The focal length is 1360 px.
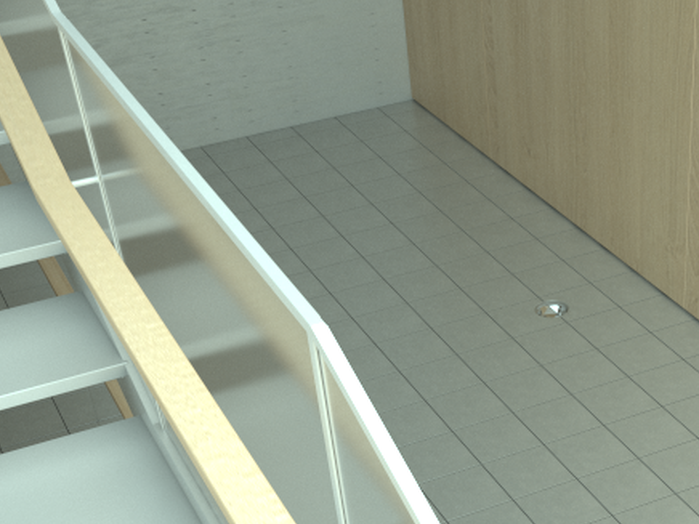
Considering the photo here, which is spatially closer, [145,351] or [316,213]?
[145,351]

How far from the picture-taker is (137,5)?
9.55 m

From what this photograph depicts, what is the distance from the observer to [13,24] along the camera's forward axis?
3976 mm

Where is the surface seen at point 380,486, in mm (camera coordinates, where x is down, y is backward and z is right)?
(287, -1803, 36)

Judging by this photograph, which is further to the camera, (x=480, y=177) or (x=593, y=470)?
(x=480, y=177)

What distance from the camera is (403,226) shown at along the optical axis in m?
8.59

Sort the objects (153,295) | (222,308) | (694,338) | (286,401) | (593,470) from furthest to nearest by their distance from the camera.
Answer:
(694,338), (593,470), (153,295), (222,308), (286,401)

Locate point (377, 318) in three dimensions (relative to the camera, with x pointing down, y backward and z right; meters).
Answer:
(0.30, -7.60, 0.15)

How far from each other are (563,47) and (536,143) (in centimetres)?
76

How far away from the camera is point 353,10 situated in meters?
10.1

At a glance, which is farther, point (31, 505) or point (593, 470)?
point (593, 470)

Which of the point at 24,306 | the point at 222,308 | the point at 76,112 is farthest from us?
the point at 24,306

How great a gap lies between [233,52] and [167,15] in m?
0.48

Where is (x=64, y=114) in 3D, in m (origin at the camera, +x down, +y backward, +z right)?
(-0.32, -3.58, -0.66)

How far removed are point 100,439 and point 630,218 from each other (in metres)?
4.55

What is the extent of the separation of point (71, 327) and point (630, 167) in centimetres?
425

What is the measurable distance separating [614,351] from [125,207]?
4.32m

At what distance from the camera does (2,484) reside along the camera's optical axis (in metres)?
3.62

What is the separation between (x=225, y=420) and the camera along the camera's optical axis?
227cm

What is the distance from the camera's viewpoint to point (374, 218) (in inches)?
344

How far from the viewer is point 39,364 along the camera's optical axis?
3.87 meters

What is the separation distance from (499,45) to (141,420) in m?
5.47

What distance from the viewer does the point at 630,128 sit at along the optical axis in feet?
24.5
